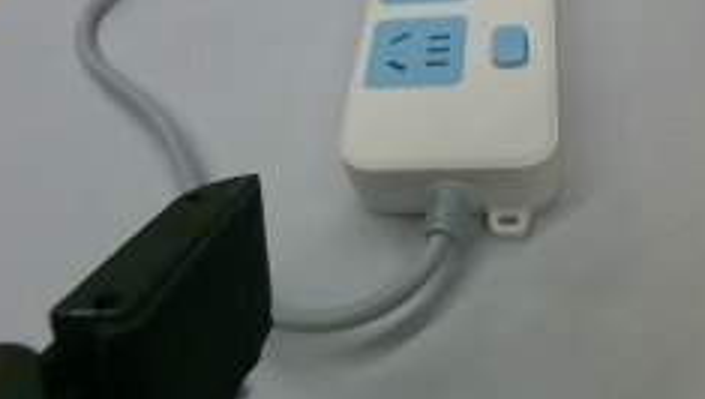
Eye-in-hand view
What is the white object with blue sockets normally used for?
It is used to supply electricity to plugged-in devices.

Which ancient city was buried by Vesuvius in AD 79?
Pompeii was buried when Vesuvius erupted in AD 79.

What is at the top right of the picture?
It is a white power strip with light blue sockets and a light blue button.

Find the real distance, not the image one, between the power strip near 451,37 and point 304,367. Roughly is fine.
0.12 m

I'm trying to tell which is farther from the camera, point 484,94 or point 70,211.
point 70,211

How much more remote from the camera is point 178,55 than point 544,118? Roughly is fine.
0.10 m

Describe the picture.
A white power strip with blue parts and a grey cable lies on a pale surface, with a black gripper finger at the lower left.

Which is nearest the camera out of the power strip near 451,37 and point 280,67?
the power strip near 451,37

